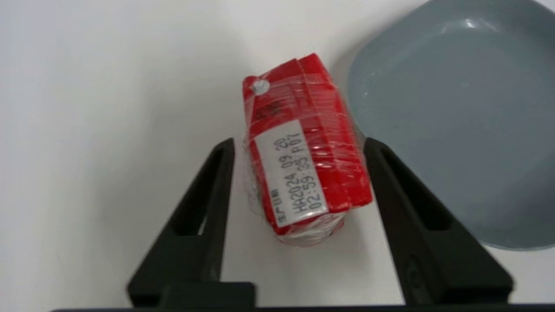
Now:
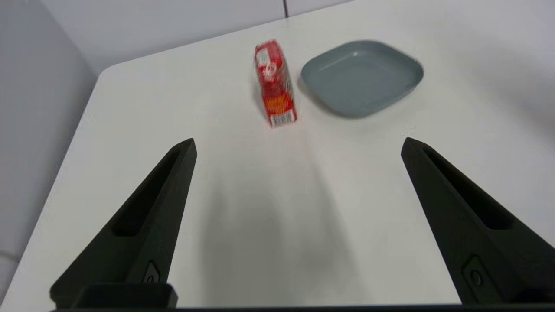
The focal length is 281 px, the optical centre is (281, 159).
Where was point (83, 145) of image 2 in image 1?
out of view
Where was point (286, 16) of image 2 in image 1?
out of view
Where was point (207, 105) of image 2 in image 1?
[116, 165]
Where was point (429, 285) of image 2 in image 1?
out of view
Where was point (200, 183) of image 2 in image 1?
out of view
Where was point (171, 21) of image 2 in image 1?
out of view
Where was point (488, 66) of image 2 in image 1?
out of view
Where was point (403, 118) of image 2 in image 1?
out of view
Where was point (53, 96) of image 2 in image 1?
out of view
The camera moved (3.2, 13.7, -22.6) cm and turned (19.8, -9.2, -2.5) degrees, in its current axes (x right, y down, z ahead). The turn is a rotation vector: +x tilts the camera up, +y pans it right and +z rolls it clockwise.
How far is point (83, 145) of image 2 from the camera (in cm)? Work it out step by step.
Same point in image 1: out of view, so can't triangulate
Estimated depth: about 39.0 cm
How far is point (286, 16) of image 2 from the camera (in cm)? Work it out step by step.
Same point in image 1: out of view, so can't triangulate
Estimated depth: about 54.8 cm
